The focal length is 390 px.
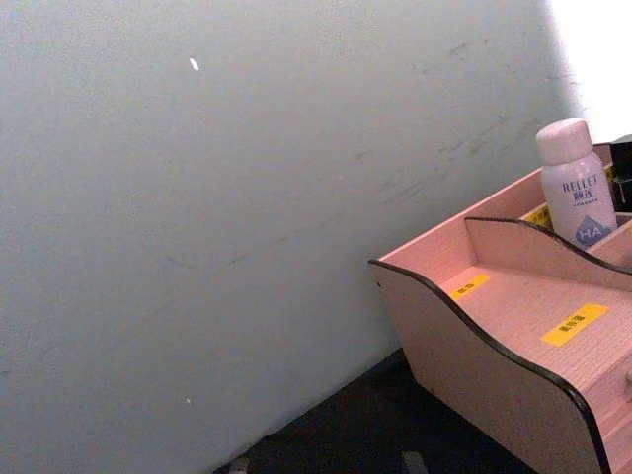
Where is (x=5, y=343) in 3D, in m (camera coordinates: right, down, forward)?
(-0.282, 0.101, 0.348)

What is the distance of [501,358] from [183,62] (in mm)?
374

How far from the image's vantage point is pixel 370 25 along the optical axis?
43.2 centimetres

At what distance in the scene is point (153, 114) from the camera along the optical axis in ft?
1.20

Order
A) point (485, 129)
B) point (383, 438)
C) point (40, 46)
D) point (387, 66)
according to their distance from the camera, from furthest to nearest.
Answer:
1. point (485, 129)
2. point (387, 66)
3. point (383, 438)
4. point (40, 46)

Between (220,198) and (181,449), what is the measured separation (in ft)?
0.89

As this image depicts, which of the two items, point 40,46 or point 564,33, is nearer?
point 40,46

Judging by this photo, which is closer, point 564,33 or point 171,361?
point 171,361

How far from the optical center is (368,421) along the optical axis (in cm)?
41.9

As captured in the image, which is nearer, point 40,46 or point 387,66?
point 40,46

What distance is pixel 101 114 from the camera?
352 millimetres

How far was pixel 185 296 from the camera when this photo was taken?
39.9cm

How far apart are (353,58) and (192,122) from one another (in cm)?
19.0

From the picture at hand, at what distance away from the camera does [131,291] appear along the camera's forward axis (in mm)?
379

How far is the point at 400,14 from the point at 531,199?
26.1 centimetres

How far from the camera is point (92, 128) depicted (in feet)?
1.15

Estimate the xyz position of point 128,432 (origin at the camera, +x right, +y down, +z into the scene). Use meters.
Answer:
(-0.193, 0.205, 0.394)

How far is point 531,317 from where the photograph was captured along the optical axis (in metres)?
0.34

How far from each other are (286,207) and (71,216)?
8.02 inches

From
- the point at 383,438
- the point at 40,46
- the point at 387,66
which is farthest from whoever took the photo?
the point at 387,66

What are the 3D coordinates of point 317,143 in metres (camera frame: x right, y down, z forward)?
(0.000, -0.096, 0.427)

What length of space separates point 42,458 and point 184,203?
277mm

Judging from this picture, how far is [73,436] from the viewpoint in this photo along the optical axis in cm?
37.6
